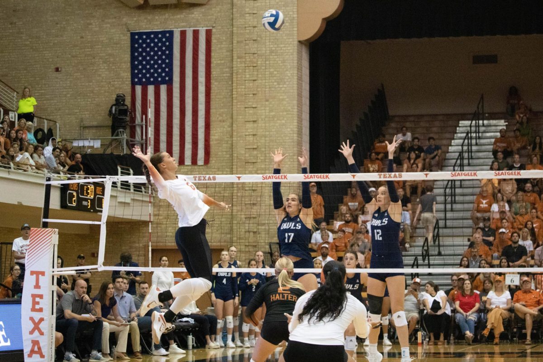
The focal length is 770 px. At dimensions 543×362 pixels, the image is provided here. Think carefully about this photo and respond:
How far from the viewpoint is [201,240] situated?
8508mm

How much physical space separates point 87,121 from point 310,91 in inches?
265

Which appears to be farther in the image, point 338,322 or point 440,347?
point 440,347

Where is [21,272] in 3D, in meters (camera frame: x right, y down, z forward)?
(-4.70, 1.72, 14.48)

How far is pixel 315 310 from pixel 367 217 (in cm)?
1214

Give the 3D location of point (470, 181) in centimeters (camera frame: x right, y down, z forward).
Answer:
(605, 1, 2334)

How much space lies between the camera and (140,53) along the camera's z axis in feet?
74.5

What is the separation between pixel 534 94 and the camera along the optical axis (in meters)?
27.9

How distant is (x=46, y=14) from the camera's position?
23578 millimetres

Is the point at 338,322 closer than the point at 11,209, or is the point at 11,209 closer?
the point at 338,322

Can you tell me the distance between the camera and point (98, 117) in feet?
75.2

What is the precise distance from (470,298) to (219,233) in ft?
25.2

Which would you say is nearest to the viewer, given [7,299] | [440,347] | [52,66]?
[7,299]

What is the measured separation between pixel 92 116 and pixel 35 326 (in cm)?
1325

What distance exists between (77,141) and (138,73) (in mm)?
2708

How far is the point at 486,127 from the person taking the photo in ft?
88.8

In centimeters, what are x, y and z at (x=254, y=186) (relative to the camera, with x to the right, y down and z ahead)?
(-47, 14, 2094)

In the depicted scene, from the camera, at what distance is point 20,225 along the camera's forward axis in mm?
21422

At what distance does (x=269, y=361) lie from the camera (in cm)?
1311

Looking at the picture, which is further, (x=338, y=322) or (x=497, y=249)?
(x=497, y=249)

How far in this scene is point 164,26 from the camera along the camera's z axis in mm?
22688

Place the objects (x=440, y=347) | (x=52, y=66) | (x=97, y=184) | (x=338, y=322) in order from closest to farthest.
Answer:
(x=338, y=322) → (x=440, y=347) → (x=97, y=184) → (x=52, y=66)

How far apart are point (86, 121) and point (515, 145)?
13.3 meters
